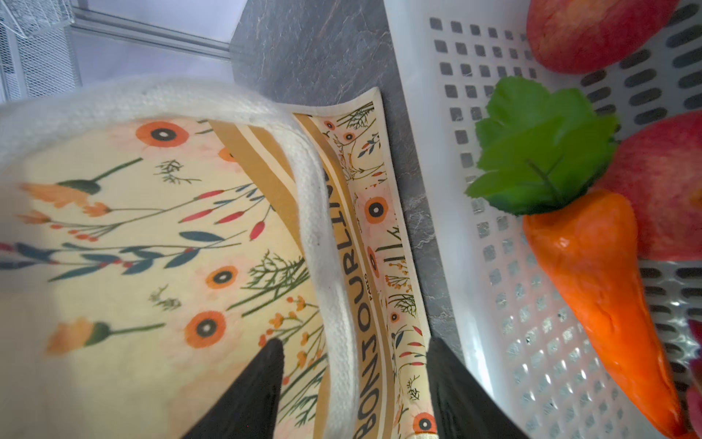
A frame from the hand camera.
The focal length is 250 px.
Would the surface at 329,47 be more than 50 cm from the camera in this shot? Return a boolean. false
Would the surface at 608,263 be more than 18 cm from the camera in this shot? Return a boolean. false
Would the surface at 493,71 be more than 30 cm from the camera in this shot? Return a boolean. false
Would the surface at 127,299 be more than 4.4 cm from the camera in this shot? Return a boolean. true
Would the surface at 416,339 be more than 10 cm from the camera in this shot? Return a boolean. true
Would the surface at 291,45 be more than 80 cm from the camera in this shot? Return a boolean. false
